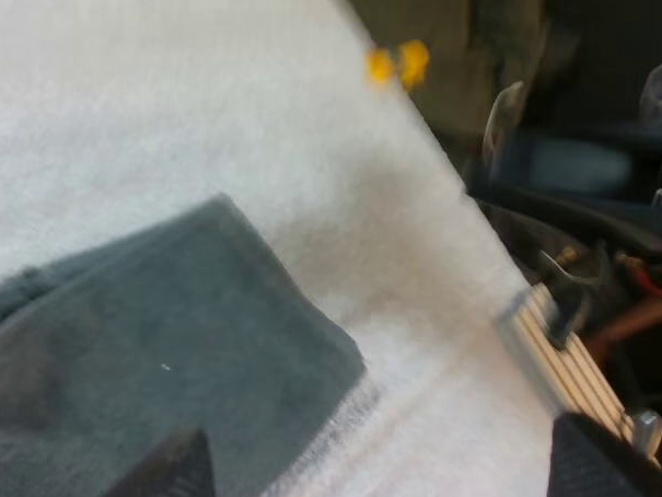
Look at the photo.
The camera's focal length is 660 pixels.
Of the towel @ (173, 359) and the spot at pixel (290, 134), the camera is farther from the spot at pixel (290, 134).
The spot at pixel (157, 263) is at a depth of 14.2 inches.
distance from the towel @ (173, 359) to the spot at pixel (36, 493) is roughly 3.5 inches
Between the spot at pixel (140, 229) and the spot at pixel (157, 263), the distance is 0.8 inches.
